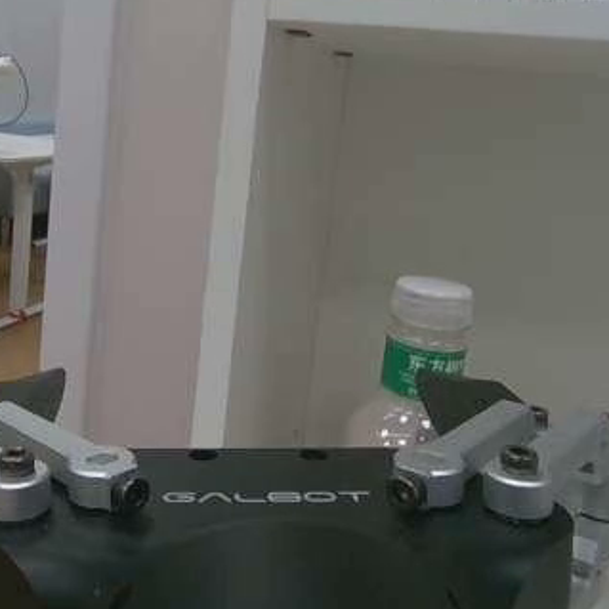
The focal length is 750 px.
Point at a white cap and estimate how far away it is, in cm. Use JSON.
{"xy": [432, 304], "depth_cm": 37.2}
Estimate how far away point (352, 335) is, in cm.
60.6
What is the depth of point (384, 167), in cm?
58.4
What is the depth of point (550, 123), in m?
0.54
